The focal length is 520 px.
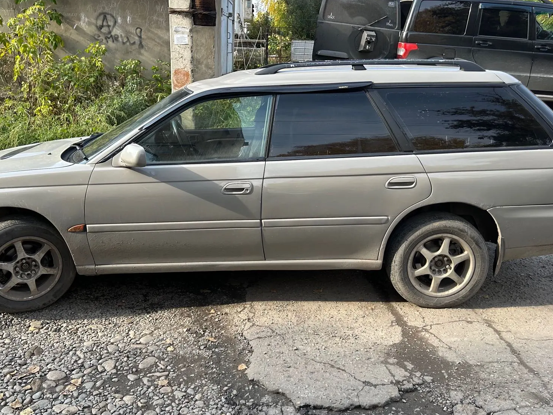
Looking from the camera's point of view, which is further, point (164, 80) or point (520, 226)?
point (164, 80)

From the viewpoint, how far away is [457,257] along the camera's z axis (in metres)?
3.82

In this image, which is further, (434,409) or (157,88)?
(157,88)

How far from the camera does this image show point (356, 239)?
12.3ft

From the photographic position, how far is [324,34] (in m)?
10.6

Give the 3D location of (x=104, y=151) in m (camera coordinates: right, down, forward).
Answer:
(-1.20, -0.39, 3.58)

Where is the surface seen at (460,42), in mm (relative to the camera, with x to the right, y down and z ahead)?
(3396, -3055, 9660)

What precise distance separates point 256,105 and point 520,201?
198 centimetres

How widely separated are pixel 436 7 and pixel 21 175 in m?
8.39

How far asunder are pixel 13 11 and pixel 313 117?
8.09 m

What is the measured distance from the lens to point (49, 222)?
11.8 feet

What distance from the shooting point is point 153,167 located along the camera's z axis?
354cm

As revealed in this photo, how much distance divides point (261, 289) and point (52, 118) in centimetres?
553

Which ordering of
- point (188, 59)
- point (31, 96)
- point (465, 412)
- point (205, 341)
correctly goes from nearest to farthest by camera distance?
point (465, 412) < point (205, 341) < point (188, 59) < point (31, 96)

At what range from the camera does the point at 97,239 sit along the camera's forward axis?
11.7 feet

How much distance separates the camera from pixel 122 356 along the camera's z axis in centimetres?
324

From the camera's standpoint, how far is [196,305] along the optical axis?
12.7ft

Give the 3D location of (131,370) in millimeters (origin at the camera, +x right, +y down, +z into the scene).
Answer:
(-862, 967, 3108)

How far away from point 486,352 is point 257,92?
2.30m

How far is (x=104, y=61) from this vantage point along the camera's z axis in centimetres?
974

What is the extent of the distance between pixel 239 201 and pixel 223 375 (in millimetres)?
1132

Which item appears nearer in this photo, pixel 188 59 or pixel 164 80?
pixel 188 59

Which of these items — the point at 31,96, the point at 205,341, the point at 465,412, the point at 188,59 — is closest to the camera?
the point at 465,412
